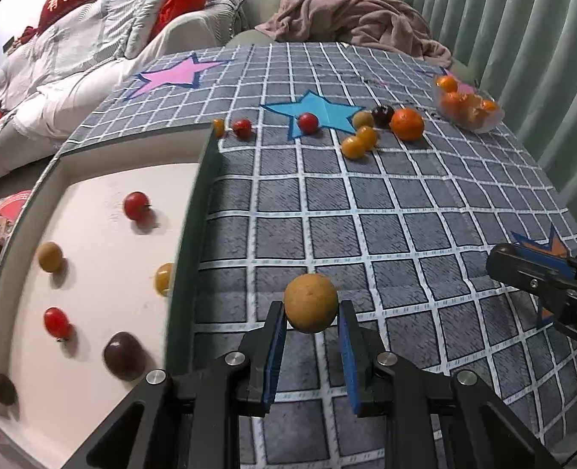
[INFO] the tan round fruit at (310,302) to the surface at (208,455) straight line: 74 mm
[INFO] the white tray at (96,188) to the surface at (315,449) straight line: 290 mm
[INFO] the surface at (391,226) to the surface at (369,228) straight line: 19 mm
